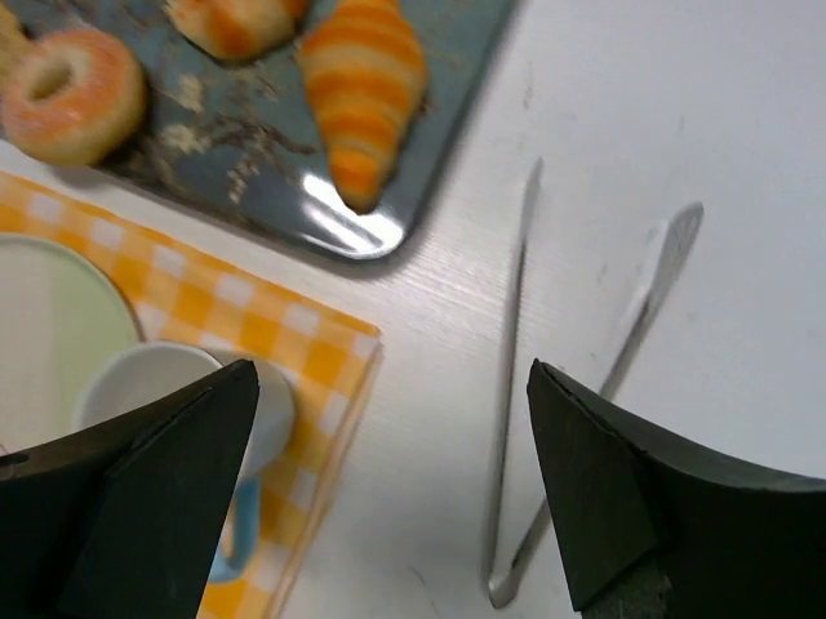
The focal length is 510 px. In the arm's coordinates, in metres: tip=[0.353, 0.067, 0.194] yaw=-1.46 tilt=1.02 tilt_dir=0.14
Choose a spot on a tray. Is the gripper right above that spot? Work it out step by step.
Tray: at (227, 145)
Spot straight below the gripper: (417, 378)
Error right in the image ≈ -0.133 m
Error up in the image ≈ 0.160 m
Image right, in the arm's axes = (cos(yaw), sin(yaw)) = (cos(-1.46), sin(-1.46)) = (0.111, -0.994)
Image up, in the arm's axes = (-sin(yaw), cos(yaw)) = (0.994, 0.111)
Move = error right × image right + error up × image up = -0.133 × (0.111, -0.994) + 0.160 × (0.994, 0.111) = (0.144, 0.150) m
Goal = tip + move = (0.353, 0.067) + (0.144, 0.150) = (0.497, 0.217) m
Length of the move = √(0.144² + 0.150²) = 0.208 m
Lined up (within 0.02 m)? 0.208 ≥ 0.02, so no
